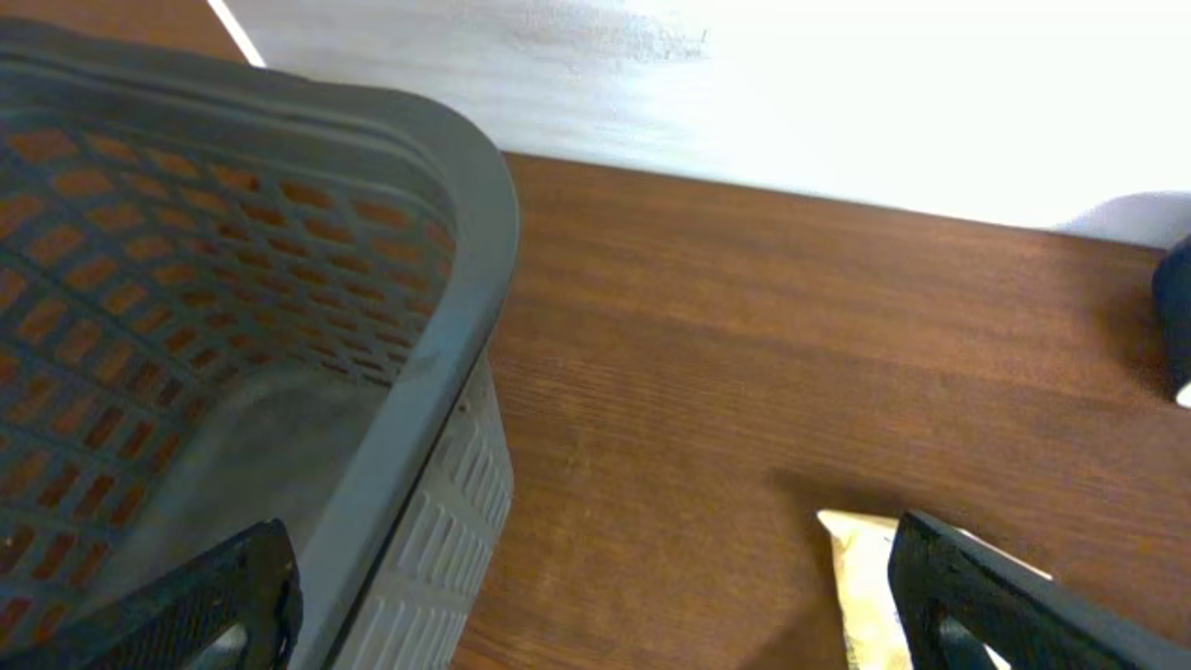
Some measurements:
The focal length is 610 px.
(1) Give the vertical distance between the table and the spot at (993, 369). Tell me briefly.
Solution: Its height is 0.0 cm.
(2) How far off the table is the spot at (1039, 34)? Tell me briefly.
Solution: Its height is 16.7 cm.
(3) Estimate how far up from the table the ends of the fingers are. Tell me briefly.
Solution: The drop is 32.3 cm.
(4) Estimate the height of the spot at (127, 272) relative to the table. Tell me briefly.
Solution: It's 16.4 cm up.
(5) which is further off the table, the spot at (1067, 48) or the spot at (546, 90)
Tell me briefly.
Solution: It's the spot at (1067, 48).
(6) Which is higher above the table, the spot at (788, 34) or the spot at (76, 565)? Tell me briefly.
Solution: The spot at (788, 34) is higher.
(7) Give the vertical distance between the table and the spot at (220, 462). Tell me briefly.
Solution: Its height is 3.7 cm.
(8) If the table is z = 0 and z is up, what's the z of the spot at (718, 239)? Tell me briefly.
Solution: It's 0.0 cm up.
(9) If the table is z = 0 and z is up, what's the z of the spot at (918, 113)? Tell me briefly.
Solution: Its height is 9.9 cm.
